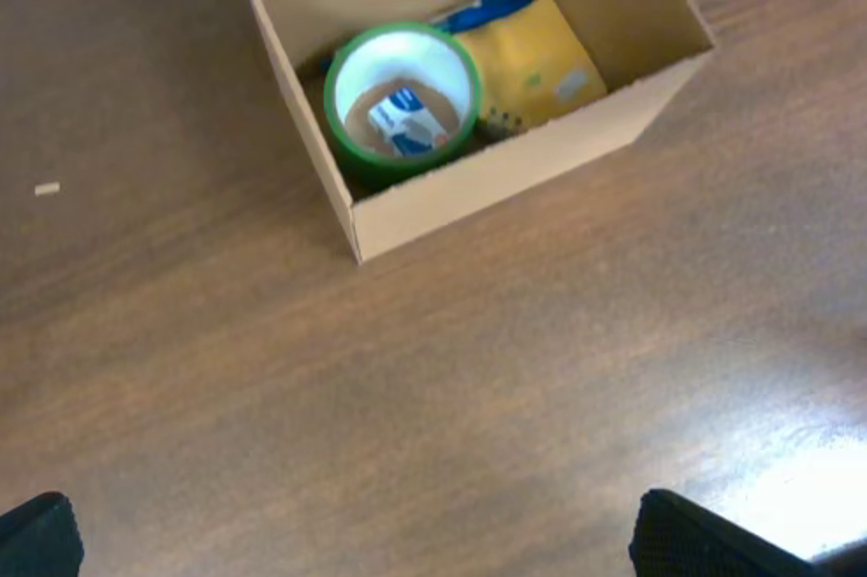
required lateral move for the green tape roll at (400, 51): Right.
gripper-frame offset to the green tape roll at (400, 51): Right 0.022 m, up 0.065 m, forward 0.306 m.
